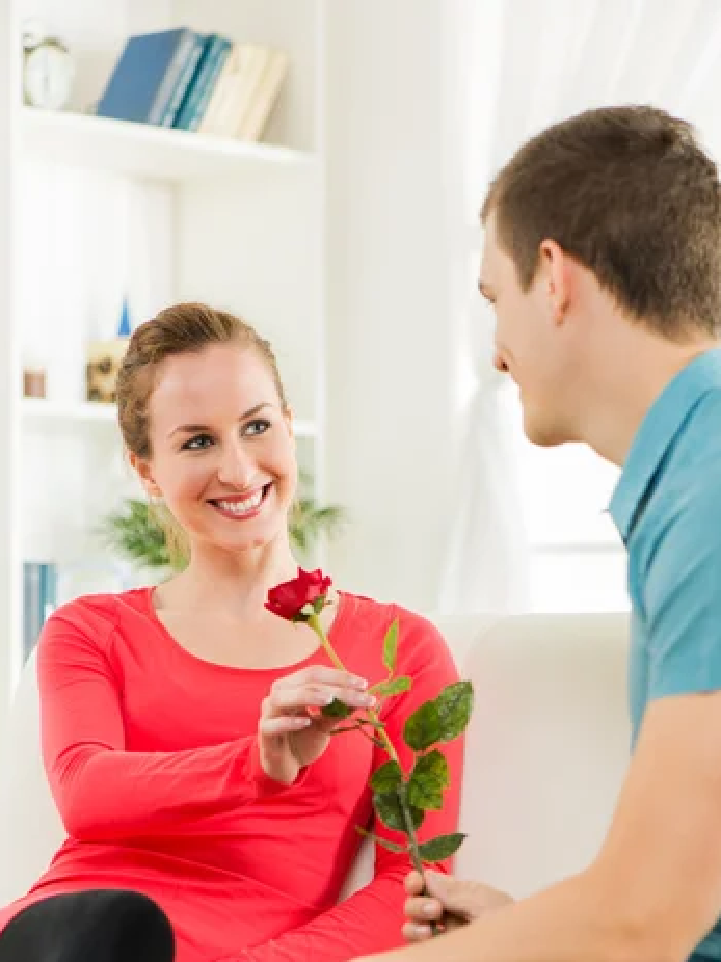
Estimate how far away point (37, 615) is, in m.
4.496
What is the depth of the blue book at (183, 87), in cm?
474.2
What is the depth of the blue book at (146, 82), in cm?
472.7
